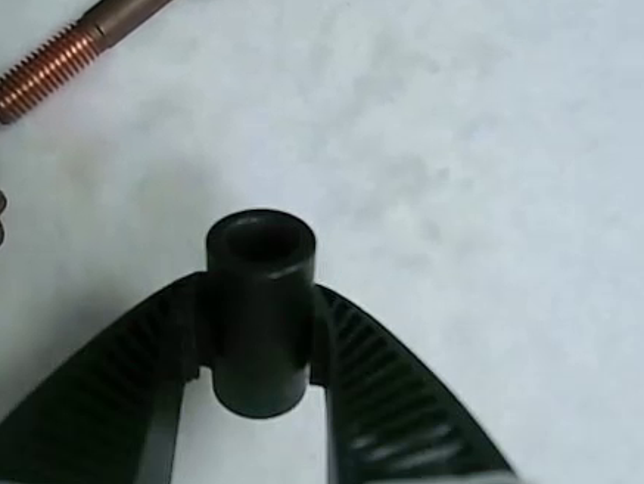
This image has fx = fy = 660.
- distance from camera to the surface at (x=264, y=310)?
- Around 0.116 m
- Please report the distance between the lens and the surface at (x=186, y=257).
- Around 0.149 m
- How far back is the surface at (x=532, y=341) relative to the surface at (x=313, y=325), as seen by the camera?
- Around 0.040 m
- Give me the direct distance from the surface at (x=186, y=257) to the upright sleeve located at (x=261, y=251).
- Around 0.029 m
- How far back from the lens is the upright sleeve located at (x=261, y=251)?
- Around 0.127 m
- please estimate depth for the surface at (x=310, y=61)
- Around 0.166 m
